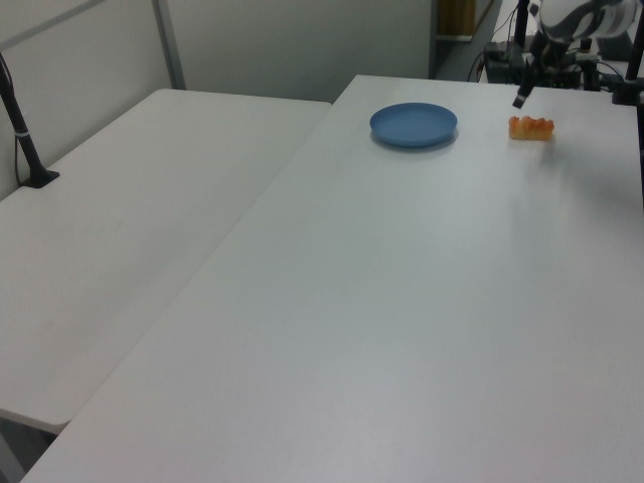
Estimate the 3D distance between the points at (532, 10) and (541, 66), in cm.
12.1
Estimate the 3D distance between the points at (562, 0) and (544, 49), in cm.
19.8
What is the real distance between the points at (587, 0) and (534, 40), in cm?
24.6
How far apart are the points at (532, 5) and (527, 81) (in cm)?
16.0
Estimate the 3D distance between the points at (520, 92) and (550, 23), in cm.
22.1
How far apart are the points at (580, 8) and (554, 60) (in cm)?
23.3
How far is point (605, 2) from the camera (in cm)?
104.3
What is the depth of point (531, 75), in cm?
131.5
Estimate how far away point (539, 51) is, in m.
1.308
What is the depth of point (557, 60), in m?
1.315
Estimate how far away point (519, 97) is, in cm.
137.1
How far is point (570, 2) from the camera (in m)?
1.096
